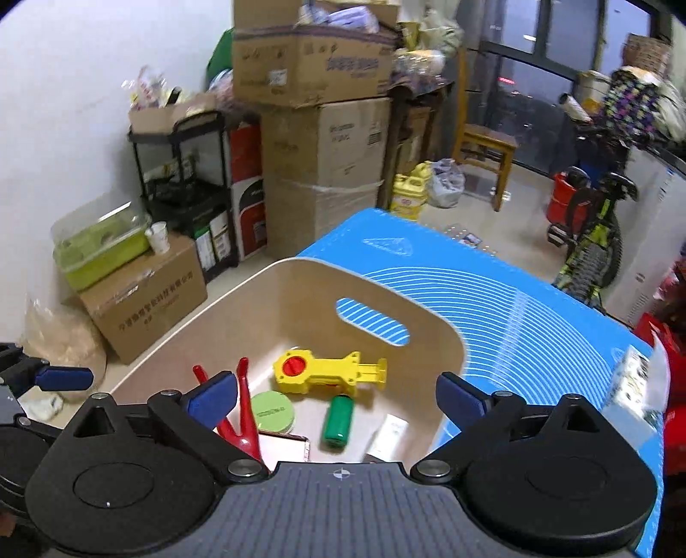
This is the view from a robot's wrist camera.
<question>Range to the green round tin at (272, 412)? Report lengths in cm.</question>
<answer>29.1</answer>
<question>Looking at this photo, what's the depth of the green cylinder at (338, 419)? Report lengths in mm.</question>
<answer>290</answer>
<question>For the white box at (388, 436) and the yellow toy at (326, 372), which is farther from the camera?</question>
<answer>yellow toy</answer>
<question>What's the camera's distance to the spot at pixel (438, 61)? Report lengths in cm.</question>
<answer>119.8</answer>
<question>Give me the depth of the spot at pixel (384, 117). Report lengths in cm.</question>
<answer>99.3</answer>
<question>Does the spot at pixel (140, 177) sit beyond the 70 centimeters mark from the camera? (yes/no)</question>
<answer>yes</answer>
